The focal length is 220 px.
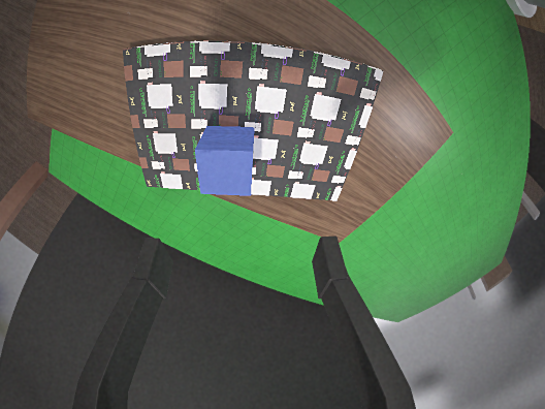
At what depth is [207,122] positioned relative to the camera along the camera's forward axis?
19.1cm

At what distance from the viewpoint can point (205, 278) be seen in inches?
25.61

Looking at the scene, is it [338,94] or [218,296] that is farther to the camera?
[218,296]

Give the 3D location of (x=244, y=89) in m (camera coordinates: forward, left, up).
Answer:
(0.171, 0.024, 0.100)

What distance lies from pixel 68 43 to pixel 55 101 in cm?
7.9

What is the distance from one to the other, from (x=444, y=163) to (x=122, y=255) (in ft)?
2.362

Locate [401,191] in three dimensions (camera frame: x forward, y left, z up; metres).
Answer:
(0.283, -0.187, 0.018)

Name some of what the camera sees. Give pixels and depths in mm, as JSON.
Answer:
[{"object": "book", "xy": [255, 91], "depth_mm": 173}, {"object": "cube", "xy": [225, 160], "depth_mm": 169}]

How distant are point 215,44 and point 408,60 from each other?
18.6 cm

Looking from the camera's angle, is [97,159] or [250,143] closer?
[250,143]

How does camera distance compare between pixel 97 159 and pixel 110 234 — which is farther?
pixel 110 234

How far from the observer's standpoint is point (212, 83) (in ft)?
0.540

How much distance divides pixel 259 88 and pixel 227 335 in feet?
2.153

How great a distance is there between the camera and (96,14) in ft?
0.338

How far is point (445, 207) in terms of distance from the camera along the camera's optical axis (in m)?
0.314

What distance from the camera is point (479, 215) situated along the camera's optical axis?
34.4 cm

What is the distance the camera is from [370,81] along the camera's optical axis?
0.166 metres

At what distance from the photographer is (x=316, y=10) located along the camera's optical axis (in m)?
0.133
